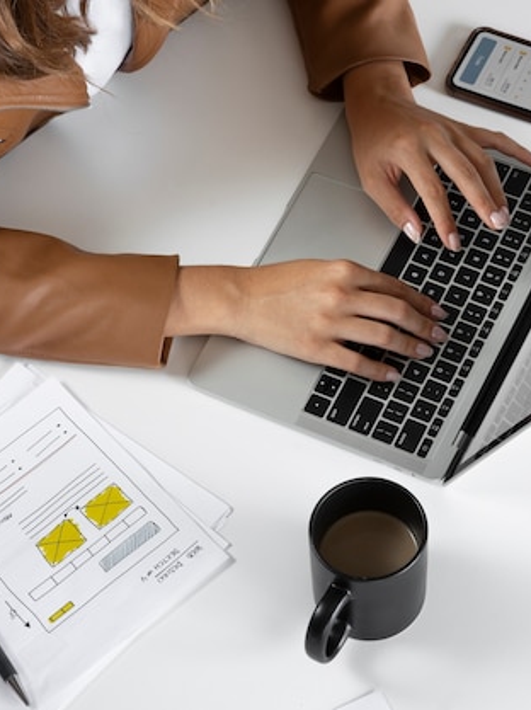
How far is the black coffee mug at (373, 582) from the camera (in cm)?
92.4
